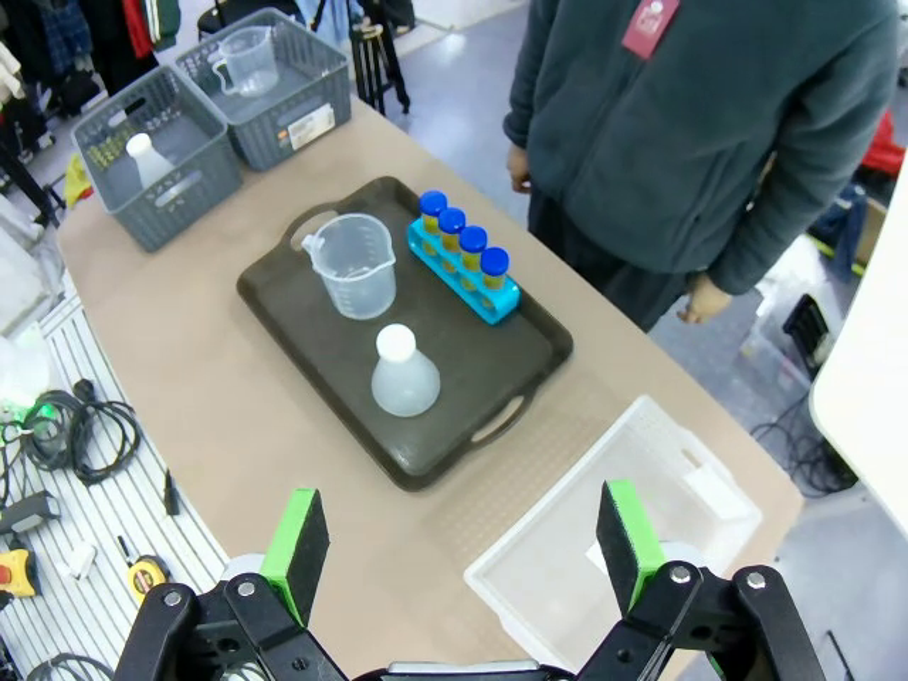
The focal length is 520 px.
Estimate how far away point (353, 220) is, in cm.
60.7
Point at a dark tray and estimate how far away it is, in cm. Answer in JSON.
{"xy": [490, 365], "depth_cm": 65.1}
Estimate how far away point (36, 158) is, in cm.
199.2
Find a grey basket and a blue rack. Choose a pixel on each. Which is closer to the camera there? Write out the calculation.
Grey basket: pixel (162, 107), depth ≈ 80.3 cm
Blue rack: pixel (493, 305), depth ≈ 63.4 cm
Compare the depths: 63.4 < 80.3
Closer to the camera: blue rack
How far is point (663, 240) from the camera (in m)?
0.65
